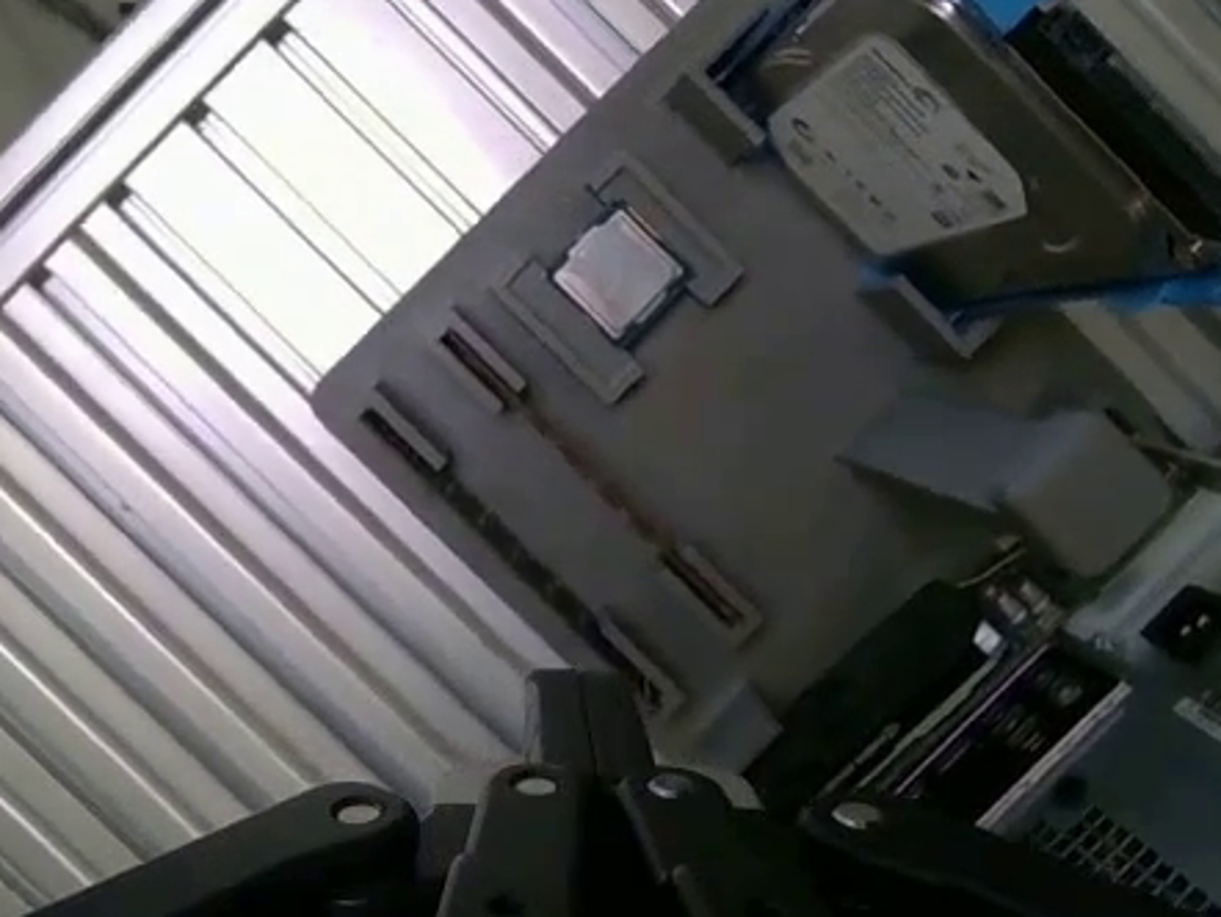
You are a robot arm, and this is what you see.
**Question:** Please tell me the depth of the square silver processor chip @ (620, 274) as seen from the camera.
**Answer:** ~35.8 cm

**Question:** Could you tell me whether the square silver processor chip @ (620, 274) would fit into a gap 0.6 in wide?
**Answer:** No

